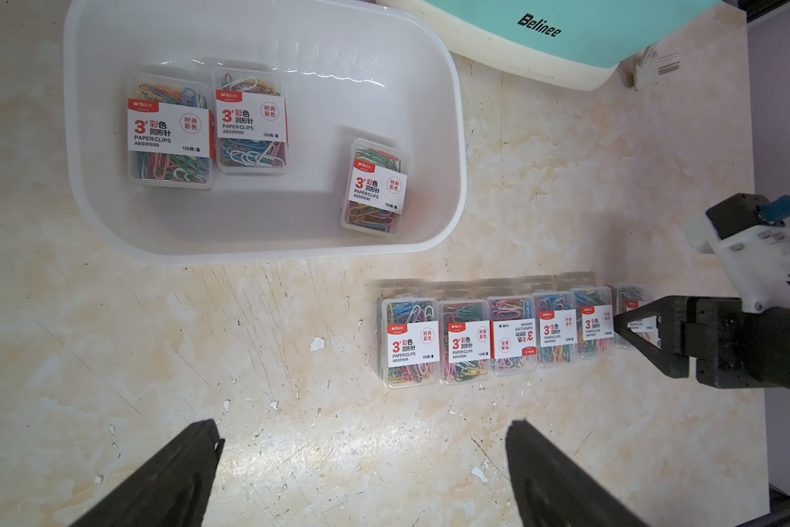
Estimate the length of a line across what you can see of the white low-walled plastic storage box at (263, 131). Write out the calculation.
Real size ≈ 24.3 cm
Edge pixels: (66, 131), (462, 131)
Size in the image = 462 - 66 = 396 px
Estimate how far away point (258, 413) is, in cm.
24.4
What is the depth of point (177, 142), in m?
0.208
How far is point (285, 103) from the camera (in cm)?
23.2
